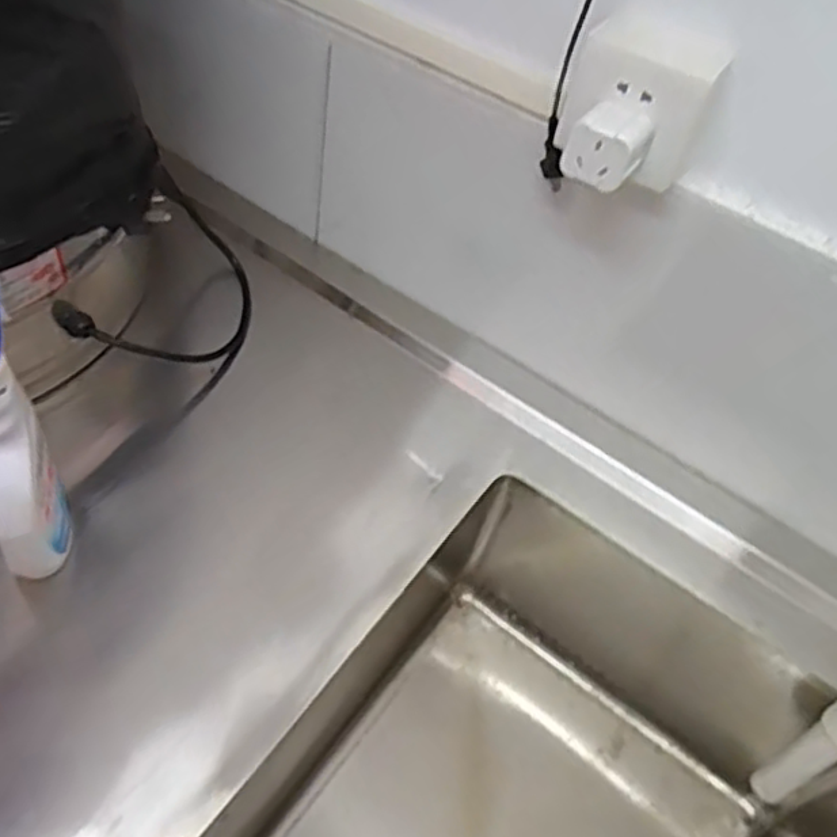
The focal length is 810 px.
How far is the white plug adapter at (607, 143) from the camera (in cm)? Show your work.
Edges: (628, 94), (590, 187)
Real size ≈ 6.7 cm
Size in the image = √((628 − 590)² + (187 − 94)²) = 100 px
Distance from the camera = focal length × real size / size in the image = 810 × 6.7 / 100 = 54.3 cm
